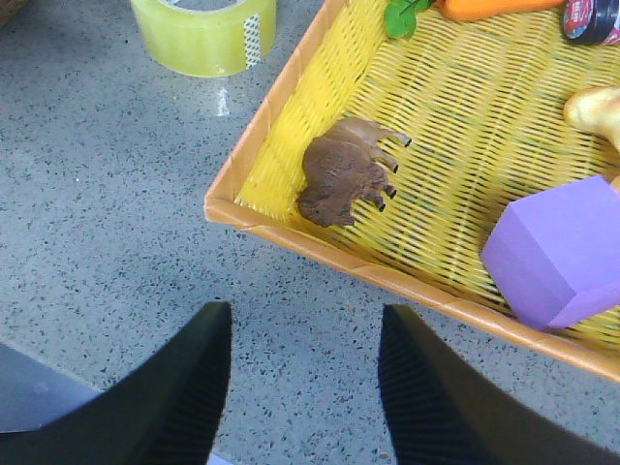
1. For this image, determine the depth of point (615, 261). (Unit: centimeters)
24.1 cm or so.
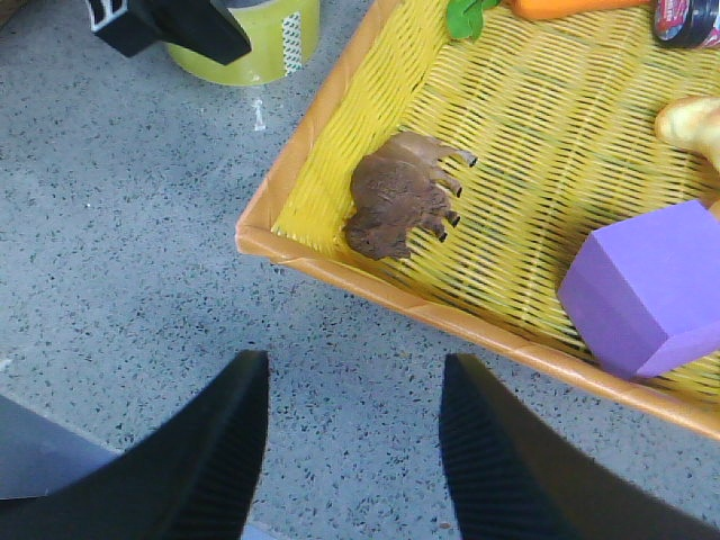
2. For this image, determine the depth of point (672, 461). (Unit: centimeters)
27.5 cm or so.
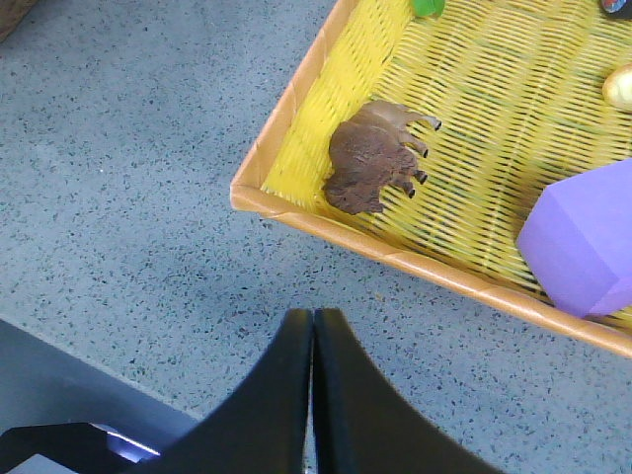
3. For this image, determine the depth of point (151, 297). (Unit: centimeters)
28.9 cm or so.
